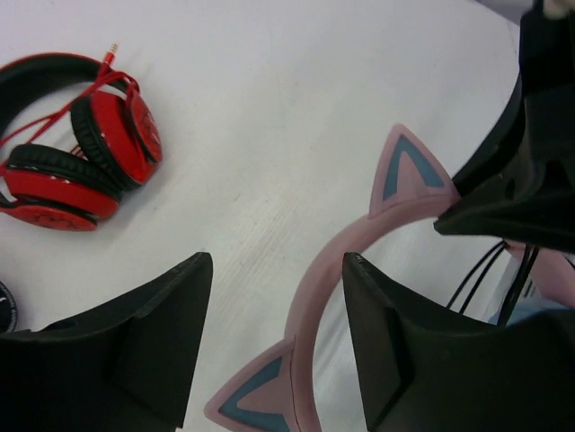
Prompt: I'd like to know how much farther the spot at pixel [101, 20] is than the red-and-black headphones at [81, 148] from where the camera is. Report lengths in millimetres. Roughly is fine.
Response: 114

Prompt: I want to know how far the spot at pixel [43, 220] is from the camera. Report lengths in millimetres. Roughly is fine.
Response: 275

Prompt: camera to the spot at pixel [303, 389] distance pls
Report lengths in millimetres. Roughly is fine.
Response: 166

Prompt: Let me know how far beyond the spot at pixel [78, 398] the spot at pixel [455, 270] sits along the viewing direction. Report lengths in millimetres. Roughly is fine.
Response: 294

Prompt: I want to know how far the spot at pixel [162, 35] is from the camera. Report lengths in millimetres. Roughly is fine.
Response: 392

